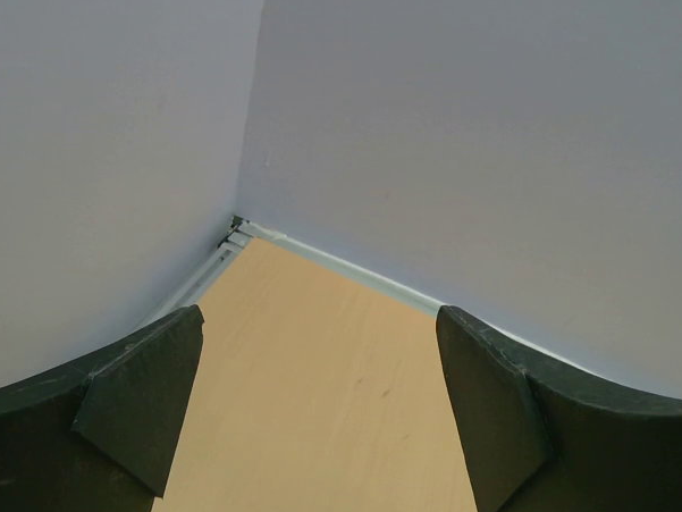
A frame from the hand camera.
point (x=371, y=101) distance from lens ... 52.7 centimetres.
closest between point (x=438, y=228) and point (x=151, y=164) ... Point (x=151, y=164).
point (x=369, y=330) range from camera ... 57.9 centimetres.
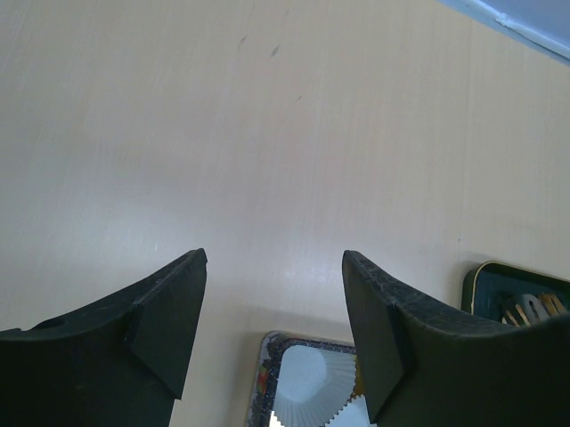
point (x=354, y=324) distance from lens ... 12.3 centimetres.
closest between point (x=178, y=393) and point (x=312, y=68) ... Point (x=178, y=393).
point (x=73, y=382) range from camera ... 5.8 centimetres.
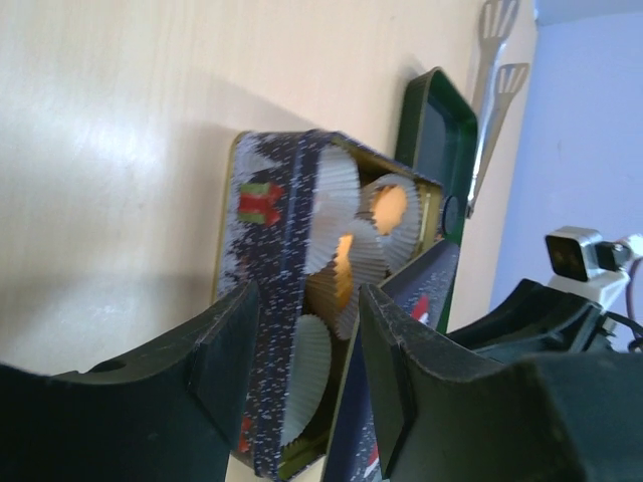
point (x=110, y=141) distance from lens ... 14.7 centimetres.
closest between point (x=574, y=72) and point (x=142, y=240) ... Point (x=142, y=240).
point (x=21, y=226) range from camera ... 12.8 centimetres.
